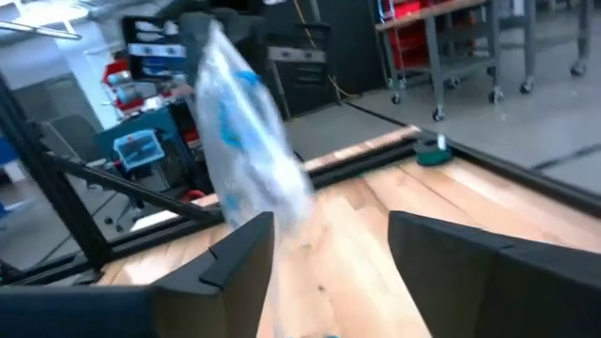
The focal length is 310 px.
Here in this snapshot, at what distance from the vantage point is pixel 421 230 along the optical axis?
87mm

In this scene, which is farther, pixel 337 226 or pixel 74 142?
pixel 74 142

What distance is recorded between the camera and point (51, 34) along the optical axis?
3.69 meters

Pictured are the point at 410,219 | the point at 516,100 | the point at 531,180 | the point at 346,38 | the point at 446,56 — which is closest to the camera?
the point at 410,219

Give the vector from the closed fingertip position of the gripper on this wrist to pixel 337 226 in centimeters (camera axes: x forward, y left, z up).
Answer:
(37.3, -4.6, -7.1)

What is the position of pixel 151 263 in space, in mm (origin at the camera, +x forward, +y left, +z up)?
(553, 276, -170)

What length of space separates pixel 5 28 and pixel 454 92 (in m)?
5.36

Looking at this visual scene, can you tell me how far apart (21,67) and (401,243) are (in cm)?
527.9

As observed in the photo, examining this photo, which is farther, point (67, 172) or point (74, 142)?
point (74, 142)

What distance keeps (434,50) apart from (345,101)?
6.035 ft

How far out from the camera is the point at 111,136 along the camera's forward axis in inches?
92.65

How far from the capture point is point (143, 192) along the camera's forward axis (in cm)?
57.3

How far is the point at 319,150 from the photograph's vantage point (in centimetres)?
306.2

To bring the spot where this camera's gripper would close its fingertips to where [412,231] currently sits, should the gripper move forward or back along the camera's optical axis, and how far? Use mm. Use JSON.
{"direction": "back", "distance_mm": 20}

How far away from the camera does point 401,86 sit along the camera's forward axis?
13.659 ft

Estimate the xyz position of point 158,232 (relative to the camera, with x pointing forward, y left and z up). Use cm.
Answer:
(62.3, 29.7, -12.8)

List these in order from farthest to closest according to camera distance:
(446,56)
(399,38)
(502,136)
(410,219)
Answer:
(399,38)
(446,56)
(502,136)
(410,219)

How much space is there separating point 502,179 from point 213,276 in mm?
517

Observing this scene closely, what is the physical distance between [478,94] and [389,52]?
1.25 meters

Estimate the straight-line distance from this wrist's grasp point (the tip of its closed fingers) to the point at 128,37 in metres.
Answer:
0.26

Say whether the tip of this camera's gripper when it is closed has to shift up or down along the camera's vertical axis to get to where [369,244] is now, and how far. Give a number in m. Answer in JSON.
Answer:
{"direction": "down", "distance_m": 0.083}

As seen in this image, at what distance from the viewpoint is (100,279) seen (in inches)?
21.84

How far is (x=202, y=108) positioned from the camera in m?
0.18

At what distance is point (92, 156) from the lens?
2548 millimetres

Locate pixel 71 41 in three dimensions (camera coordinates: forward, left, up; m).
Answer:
(3.737, 2.866, 1.603)

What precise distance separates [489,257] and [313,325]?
29.9 centimetres

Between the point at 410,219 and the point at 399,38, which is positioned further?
the point at 399,38
